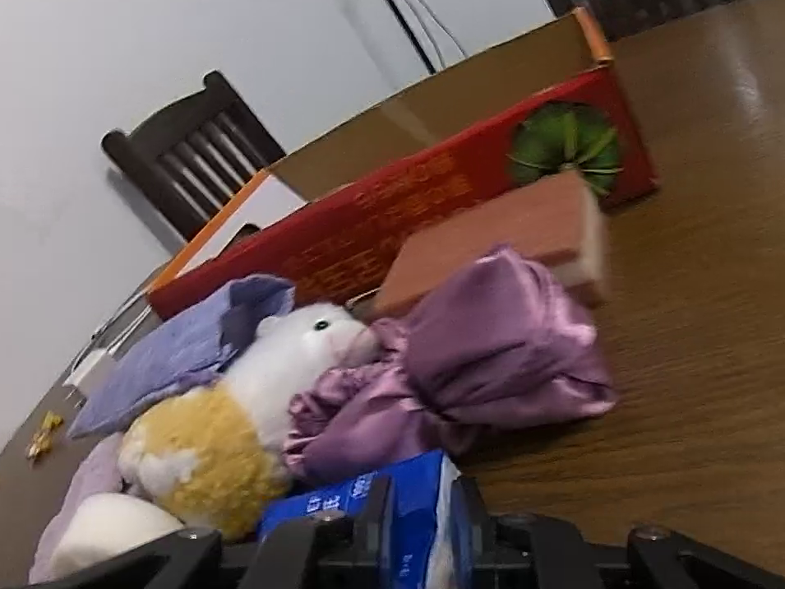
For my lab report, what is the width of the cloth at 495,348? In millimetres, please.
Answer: approximately 53 mm
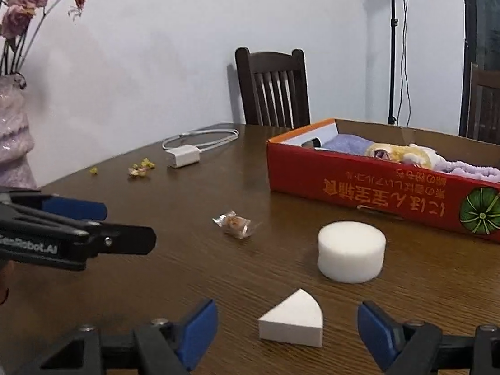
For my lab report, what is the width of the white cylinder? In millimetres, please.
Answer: approximately 56 mm
